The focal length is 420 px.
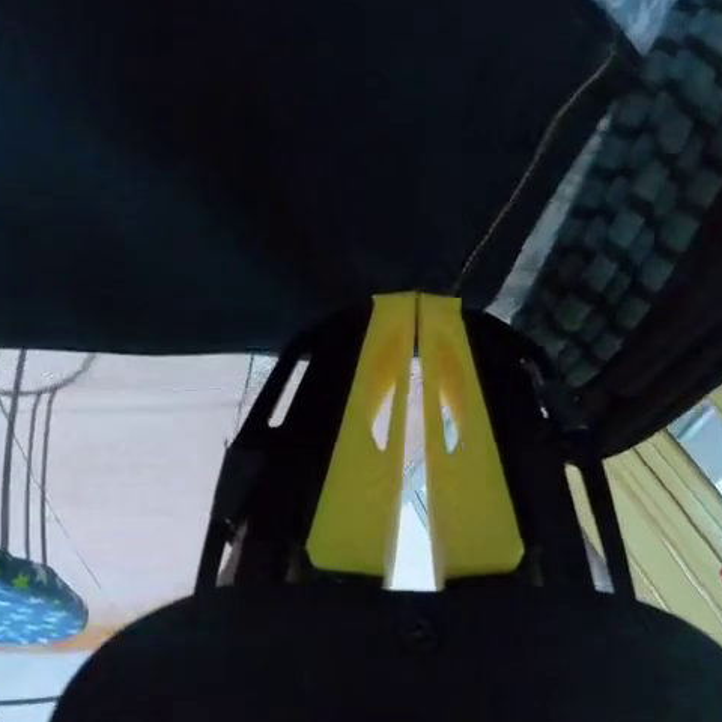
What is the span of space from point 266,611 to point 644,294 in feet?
0.860

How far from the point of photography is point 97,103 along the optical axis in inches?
4.38

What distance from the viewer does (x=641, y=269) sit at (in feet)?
0.711

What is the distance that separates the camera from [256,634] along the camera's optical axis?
0.050m

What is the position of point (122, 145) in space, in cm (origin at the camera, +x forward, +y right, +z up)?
(12.7, -8.9, 7.4)

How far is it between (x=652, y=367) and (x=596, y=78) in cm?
19.2

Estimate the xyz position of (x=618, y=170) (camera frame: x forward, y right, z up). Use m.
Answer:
(0.211, 0.159, 0.116)

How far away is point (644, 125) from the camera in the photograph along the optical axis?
18.6 cm

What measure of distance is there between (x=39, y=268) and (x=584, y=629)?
0.664 feet

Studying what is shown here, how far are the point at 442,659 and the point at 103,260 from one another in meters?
0.179

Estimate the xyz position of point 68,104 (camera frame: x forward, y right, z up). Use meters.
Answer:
(0.107, -0.102, 0.081)

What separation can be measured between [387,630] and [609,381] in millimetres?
280

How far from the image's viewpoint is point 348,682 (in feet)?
0.146

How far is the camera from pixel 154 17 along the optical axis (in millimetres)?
98

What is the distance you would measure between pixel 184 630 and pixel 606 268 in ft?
0.875

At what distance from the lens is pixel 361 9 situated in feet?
0.394

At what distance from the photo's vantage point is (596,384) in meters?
0.274

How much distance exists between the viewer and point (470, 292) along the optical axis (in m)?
0.270
